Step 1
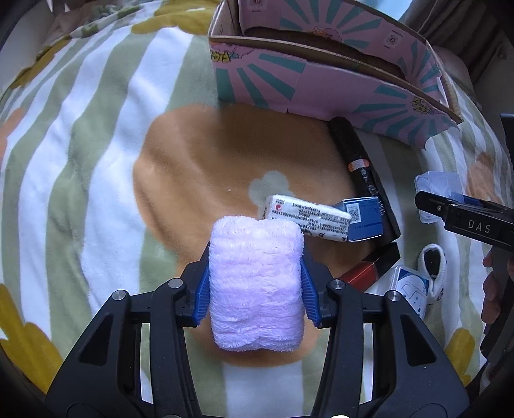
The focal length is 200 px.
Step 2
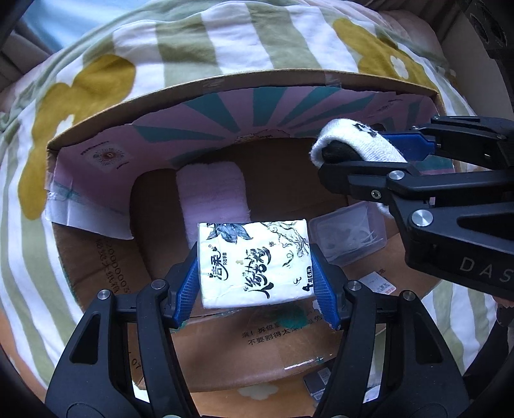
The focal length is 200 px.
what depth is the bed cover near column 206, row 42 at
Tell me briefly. 0.208 m from the camera.
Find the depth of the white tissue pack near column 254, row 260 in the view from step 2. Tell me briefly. It's 0.098 m away.
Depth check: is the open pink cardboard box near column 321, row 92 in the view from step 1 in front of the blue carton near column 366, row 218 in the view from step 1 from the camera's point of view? no
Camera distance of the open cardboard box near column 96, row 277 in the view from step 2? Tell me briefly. 0.090 m, roughly.
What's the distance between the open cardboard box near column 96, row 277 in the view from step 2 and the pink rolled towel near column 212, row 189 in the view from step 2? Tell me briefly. I get 0.109 m.
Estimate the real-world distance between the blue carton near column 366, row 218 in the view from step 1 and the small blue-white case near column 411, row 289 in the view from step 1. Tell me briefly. roughly 0.091 m
